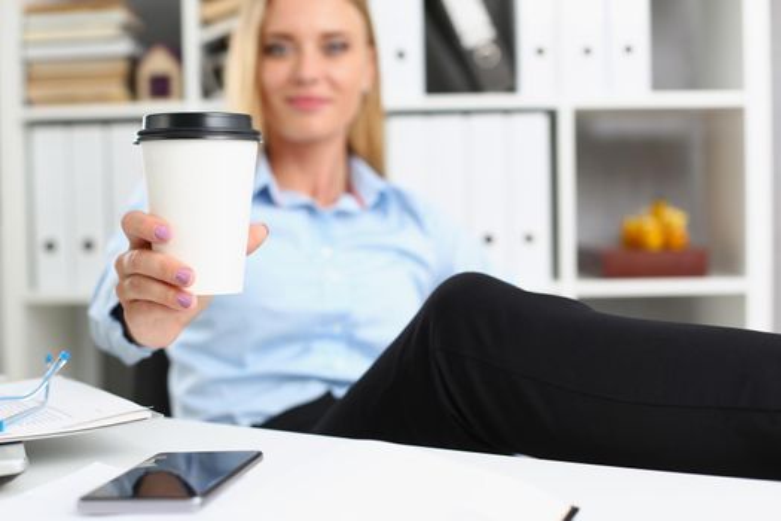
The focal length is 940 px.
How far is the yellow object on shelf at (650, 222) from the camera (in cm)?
222.1
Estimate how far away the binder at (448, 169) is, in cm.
216.2
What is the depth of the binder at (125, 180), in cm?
222.5
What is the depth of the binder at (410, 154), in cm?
216.4
